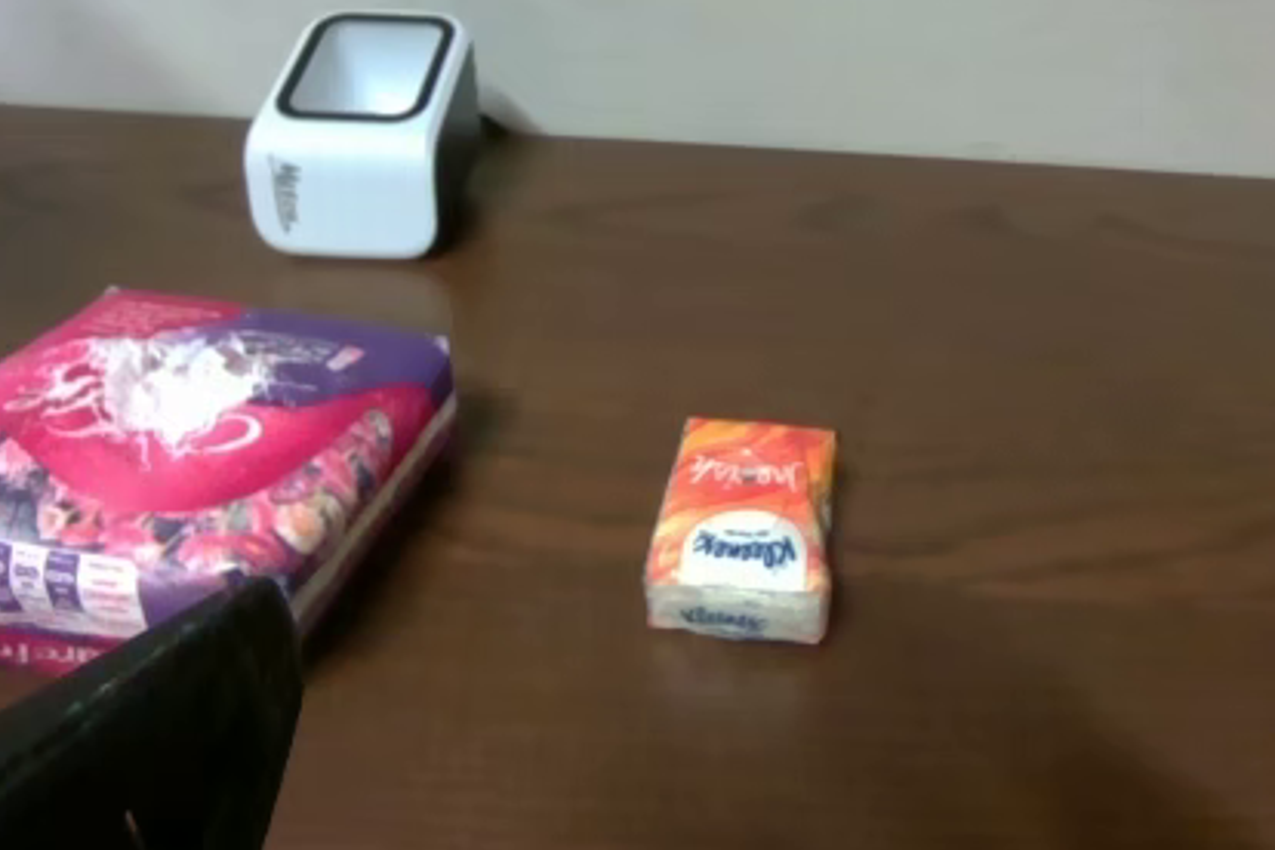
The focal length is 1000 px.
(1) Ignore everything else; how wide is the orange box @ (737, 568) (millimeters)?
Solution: Roughly 49 millimeters.
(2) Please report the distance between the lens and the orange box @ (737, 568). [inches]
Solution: About 11.3 inches from the camera.
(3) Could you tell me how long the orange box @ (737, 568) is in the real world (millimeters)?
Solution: close to 69 millimeters
